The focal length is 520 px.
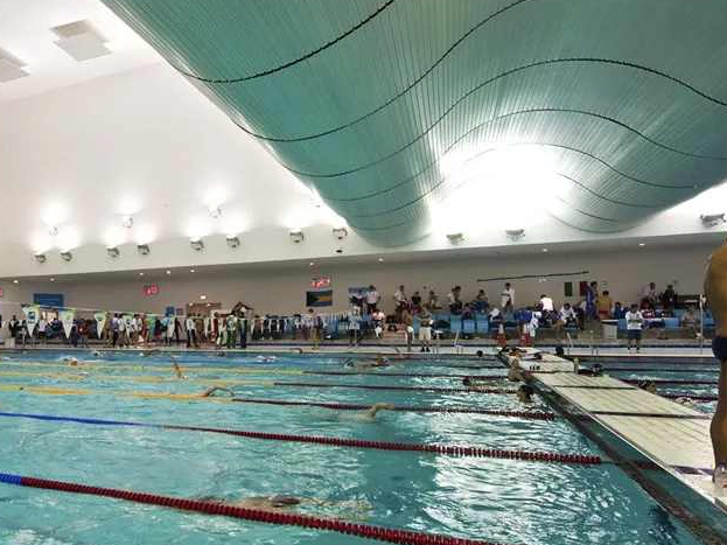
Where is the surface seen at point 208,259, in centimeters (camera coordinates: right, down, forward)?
(-518, -41, 1792)

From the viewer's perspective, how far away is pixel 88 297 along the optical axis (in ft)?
76.7

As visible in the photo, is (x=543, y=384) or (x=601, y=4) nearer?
(x=601, y=4)

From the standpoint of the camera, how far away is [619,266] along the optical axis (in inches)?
623

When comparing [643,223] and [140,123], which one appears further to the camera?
[140,123]

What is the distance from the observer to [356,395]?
22.8 feet

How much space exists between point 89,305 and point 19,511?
890 inches

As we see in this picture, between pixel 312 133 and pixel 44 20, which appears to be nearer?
pixel 312 133

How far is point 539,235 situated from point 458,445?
11150mm

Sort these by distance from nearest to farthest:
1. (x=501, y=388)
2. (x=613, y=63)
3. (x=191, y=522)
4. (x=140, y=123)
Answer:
1. (x=191, y=522)
2. (x=613, y=63)
3. (x=501, y=388)
4. (x=140, y=123)

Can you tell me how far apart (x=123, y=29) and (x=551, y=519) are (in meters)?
19.7

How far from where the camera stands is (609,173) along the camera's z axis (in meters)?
8.86

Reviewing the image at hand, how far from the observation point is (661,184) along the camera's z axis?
8807mm

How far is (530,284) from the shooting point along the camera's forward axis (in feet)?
55.2

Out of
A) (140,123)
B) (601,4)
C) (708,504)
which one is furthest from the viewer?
(140,123)

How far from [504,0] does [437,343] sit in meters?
9.56

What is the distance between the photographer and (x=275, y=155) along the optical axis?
23.9ft

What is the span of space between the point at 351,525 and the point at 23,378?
9.24 meters

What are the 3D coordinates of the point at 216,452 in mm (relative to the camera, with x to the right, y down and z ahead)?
(-1153, 1422, 4125)

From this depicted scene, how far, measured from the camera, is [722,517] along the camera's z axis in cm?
203

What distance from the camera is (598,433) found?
13.9 ft

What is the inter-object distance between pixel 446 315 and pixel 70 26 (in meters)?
15.0

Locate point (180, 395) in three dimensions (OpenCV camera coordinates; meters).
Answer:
(-2.40, 1.62, 6.95)
